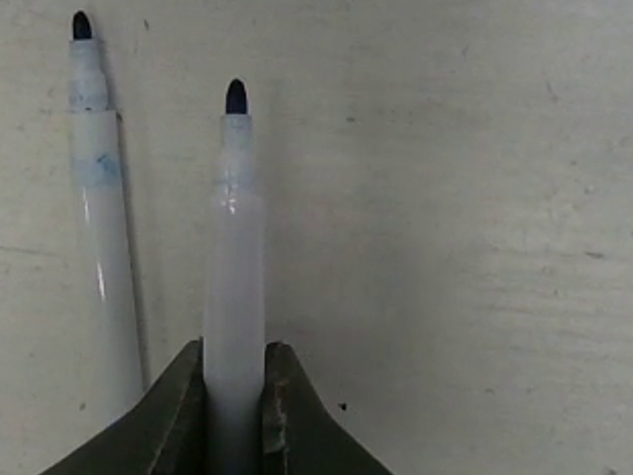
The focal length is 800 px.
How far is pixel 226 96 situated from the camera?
5.54 inches

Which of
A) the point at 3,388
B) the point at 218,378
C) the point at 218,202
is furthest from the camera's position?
the point at 3,388

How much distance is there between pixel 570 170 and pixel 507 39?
0.082 ft

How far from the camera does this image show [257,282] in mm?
137

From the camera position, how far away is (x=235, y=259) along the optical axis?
5.37 inches

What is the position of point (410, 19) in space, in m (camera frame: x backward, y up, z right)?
(-0.137, 0.036, 0.016)

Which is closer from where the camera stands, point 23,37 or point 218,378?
point 218,378

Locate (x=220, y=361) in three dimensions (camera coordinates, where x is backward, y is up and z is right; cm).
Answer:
(-12.4, -2.0, -1.5)

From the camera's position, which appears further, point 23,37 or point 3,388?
point 3,388

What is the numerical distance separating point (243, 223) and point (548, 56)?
59 millimetres

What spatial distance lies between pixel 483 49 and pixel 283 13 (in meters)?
0.034

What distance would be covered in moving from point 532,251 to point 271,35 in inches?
2.36

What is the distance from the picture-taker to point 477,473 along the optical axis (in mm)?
159

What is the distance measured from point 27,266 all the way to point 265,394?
0.066 meters

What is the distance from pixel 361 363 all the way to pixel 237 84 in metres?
0.058

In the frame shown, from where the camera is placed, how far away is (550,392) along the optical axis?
15.3 cm

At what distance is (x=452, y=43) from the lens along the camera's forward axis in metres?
0.137

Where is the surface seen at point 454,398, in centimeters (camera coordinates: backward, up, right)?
(-15.5, -3.1, 2.7)

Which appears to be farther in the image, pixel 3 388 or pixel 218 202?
pixel 3 388

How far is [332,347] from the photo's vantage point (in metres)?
0.155

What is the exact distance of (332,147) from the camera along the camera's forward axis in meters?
0.144

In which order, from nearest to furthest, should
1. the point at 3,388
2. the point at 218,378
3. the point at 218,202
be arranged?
the point at 218,378
the point at 218,202
the point at 3,388

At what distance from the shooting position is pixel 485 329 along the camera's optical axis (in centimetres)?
15.0
